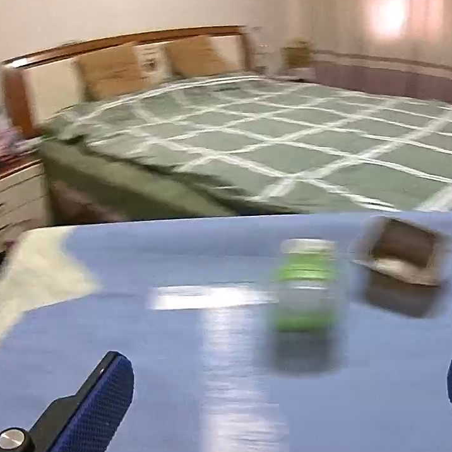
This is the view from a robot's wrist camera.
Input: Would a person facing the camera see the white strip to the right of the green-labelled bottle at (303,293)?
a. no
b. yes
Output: b
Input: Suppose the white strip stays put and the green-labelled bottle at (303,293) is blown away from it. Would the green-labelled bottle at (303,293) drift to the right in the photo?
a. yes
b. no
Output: a
